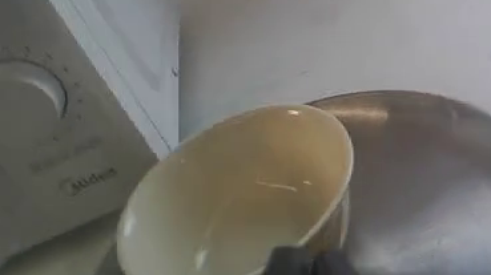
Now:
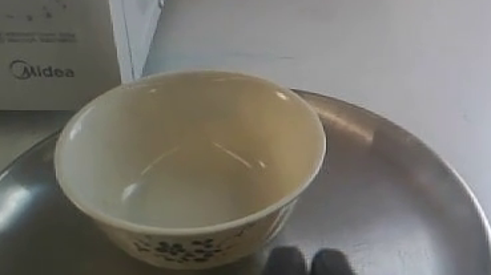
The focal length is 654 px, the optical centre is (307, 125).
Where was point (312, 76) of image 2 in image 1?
[333, 79]
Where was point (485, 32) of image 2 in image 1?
out of view
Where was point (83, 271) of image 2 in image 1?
out of view
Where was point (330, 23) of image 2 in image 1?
[335, 22]
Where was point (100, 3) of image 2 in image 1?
[108, 100]
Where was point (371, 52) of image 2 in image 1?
[382, 32]
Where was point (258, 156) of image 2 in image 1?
[303, 176]
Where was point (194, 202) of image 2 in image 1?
[262, 243]
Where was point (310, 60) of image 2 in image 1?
[327, 65]
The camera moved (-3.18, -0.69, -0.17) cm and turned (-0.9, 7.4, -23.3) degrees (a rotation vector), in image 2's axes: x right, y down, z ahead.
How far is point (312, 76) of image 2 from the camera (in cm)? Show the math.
In image 1: (333, 79)
Lens distortion: small
Corrected for the turn = (333, 79) rotated by (0.9, -7.4, 23.3) degrees = (269, 66)
Disparity in x = 269 - 312 = -43 px
Pixels from centre = 269 - 307 = -38 px
Depth = (focal length · move right - pixels from centre · move ahead) / disparity = (654 · (-3.18) - (-38) · (-0.17)) / (-43) = (-2079.72 - 6.46) / (-43) = -2086.18 / (-43) = 48.5 cm
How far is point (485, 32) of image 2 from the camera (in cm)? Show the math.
In image 1: out of view, so can't triangulate
Depth by eye ≈ 55.3 cm
